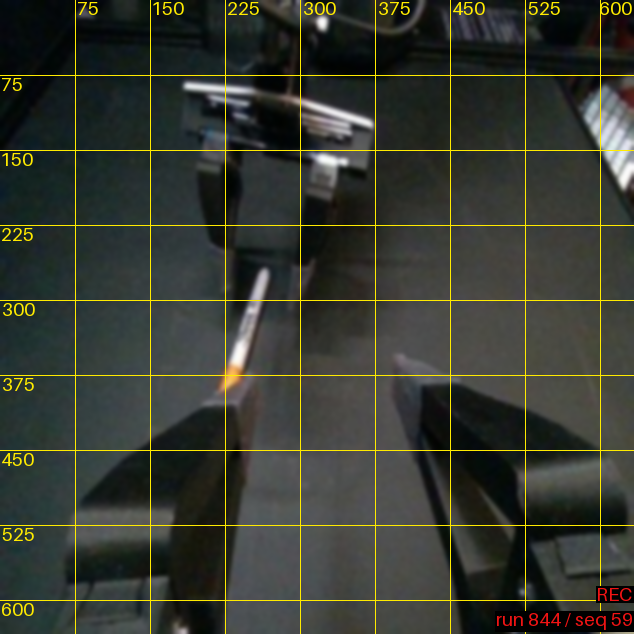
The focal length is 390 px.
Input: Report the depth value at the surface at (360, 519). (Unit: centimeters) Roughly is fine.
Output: 26
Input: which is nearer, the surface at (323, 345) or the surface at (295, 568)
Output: surface at (295, 568)
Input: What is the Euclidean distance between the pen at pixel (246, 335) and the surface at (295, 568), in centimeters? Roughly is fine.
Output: 14
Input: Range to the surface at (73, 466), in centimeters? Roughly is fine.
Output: 27
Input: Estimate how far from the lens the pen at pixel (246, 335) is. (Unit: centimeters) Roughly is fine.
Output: 32
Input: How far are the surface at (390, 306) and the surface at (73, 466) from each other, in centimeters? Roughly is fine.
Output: 26
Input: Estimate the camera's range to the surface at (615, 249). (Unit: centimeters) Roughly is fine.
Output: 40
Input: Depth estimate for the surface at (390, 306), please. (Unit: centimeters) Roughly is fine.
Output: 35
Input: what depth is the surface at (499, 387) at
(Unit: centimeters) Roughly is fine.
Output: 31
